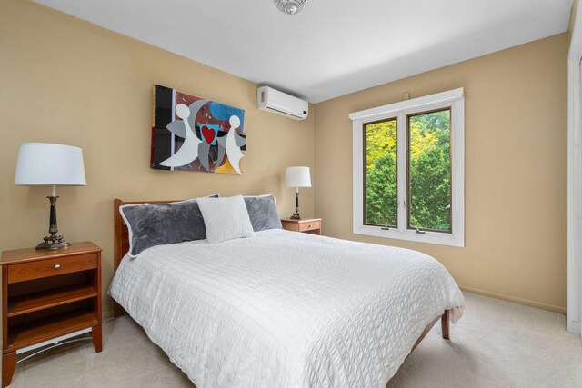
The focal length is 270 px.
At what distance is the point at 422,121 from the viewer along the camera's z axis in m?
3.42

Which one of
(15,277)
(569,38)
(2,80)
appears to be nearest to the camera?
(15,277)

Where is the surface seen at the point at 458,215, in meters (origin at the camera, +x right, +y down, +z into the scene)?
(1.88, 0.24, 3.07)

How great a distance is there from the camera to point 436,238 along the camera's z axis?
3.25 m

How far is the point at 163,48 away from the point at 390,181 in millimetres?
3092

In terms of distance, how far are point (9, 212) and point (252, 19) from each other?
2.35 metres

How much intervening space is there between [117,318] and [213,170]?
1.67 meters

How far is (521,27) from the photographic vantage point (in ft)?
7.84

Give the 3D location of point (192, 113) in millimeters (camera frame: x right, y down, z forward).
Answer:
(-1049, -861, 2904)

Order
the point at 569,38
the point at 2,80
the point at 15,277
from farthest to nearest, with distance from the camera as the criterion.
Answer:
the point at 569,38
the point at 2,80
the point at 15,277

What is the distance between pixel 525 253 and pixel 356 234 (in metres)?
1.89

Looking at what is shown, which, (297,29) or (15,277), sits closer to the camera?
(15,277)

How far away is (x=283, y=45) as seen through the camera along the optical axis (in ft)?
8.78

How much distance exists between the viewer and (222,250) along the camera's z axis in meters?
2.12

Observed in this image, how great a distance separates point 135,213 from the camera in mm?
2244

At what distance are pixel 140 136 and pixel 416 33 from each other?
2.74 m

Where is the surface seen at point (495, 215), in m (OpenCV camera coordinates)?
(2.12, 0.23, 2.84)

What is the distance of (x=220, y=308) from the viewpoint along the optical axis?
4.14 feet

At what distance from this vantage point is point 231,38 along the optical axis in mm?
2553

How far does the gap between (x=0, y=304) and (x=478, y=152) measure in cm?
446

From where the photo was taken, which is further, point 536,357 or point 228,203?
point 228,203

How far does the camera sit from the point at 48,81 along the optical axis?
2.14 metres

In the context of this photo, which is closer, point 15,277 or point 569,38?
point 15,277
